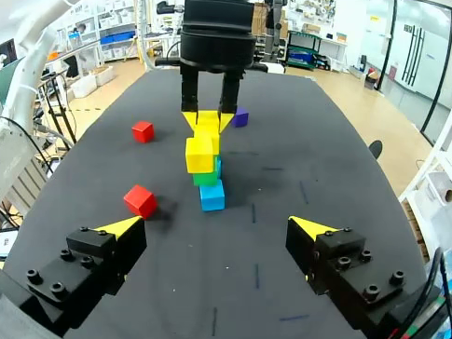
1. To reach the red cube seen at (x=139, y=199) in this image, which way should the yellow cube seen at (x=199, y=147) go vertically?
Down
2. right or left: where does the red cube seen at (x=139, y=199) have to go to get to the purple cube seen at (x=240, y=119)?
Right
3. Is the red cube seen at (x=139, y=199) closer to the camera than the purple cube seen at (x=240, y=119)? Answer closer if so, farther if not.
Closer
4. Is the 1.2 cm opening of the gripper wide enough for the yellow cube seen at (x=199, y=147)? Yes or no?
No
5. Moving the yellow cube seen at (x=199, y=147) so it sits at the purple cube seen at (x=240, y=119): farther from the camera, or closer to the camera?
Farther
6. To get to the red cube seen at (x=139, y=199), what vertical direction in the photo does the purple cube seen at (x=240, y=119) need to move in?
Down
